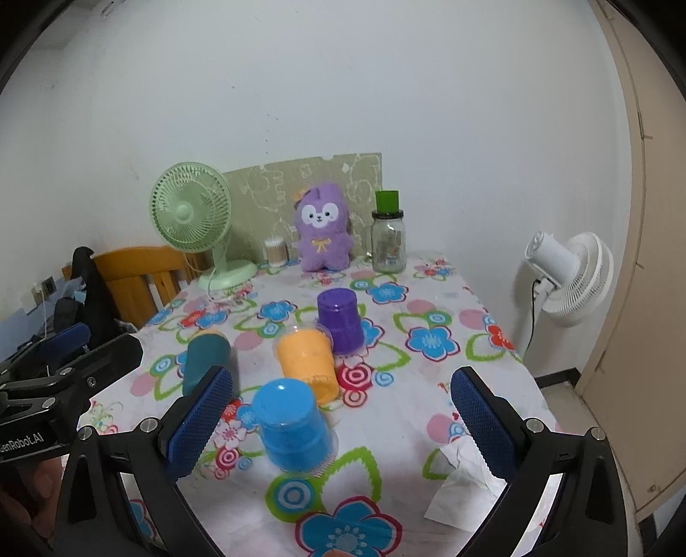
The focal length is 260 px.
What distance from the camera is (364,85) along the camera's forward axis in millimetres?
526

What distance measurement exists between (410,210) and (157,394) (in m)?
0.700

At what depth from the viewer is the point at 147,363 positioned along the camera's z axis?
0.363 m

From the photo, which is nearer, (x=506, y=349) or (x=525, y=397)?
(x=525, y=397)

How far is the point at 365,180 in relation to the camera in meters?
0.649

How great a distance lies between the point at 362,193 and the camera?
665 millimetres

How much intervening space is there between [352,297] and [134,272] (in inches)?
34.67

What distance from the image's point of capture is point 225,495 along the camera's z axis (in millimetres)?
179

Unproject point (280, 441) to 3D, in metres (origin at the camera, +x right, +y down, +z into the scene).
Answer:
(-0.049, 0.120, 0.186)

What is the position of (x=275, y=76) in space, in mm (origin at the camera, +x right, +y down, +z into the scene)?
(-173, -582, 518)

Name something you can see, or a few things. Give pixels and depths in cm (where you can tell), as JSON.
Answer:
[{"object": "white floor fan", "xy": [570, 274]}, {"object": "teal cup", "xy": [204, 358], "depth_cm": 29.2}, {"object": "orange cup", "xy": [307, 360], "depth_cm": 27.6}, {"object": "crumpled tissue", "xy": [465, 484], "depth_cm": 16.9}, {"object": "blue cup", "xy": [292, 429], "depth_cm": 18.1}, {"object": "purple cup", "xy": [341, 319], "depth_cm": 33.9}]

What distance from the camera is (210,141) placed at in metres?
0.603

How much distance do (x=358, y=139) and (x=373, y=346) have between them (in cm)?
52.6

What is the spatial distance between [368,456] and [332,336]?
15.8 cm

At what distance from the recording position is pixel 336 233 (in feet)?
2.045

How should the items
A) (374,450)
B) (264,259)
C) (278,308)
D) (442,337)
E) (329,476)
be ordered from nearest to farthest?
1. (329,476)
2. (374,450)
3. (442,337)
4. (278,308)
5. (264,259)

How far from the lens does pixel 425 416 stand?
0.255 meters

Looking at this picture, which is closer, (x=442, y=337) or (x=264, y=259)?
(x=442, y=337)
